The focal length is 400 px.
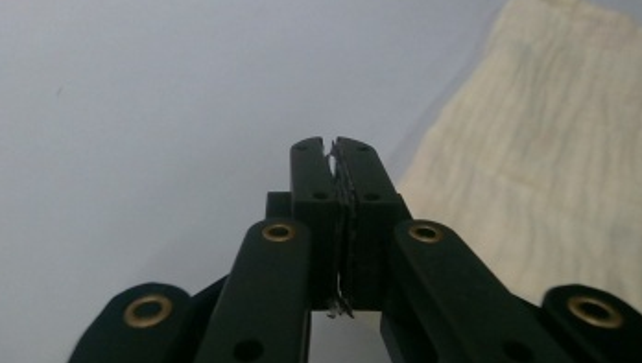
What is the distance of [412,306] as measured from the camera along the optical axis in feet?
0.22

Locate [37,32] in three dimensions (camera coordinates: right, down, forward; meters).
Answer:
(-0.180, -0.095, 0.244)

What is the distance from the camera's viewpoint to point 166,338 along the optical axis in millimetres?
54

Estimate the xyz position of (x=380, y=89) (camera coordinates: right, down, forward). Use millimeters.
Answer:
(32, -50, 218)

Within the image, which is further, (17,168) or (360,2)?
(360,2)

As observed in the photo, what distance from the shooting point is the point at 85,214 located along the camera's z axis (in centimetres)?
17.0

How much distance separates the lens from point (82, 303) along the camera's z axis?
5.82 inches

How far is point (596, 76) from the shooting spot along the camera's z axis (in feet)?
0.74

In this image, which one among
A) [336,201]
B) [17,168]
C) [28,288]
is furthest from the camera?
[17,168]

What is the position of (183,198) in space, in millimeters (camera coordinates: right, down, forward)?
(-62, 7, 176)

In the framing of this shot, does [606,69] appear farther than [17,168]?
Yes

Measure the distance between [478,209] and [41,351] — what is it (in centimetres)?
17.9

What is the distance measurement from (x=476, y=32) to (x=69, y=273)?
25.1cm

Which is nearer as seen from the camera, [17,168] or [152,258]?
[152,258]

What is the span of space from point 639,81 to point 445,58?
0.10m

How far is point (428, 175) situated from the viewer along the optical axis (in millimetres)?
185

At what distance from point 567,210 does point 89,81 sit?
0.25 metres

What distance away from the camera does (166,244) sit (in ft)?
0.54

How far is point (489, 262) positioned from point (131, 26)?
0.24 meters

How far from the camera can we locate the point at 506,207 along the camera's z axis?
0.578 feet

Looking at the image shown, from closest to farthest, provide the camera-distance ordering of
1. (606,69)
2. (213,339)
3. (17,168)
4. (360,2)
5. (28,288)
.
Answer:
1. (213,339)
2. (28,288)
3. (17,168)
4. (606,69)
5. (360,2)

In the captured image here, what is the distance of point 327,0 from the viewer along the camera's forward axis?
0.27m
